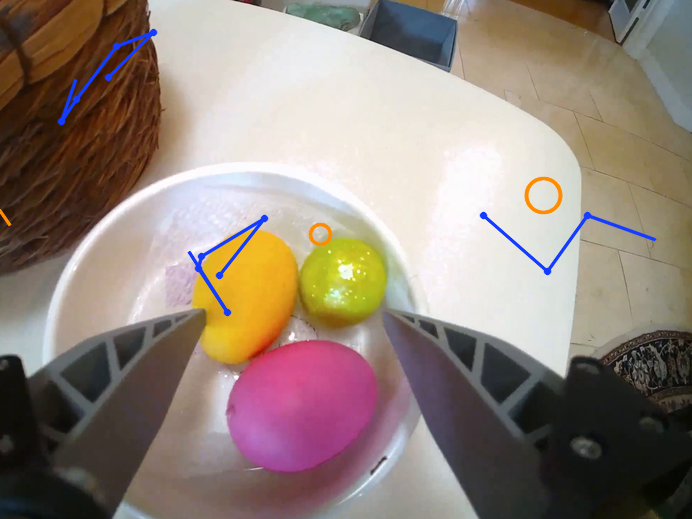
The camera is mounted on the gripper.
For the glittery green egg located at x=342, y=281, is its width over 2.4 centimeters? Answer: Yes.
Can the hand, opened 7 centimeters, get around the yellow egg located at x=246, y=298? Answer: Yes.
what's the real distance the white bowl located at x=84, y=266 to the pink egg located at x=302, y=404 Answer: 9.7 centimeters.
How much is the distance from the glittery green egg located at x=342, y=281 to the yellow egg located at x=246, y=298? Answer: 3.7 centimeters.
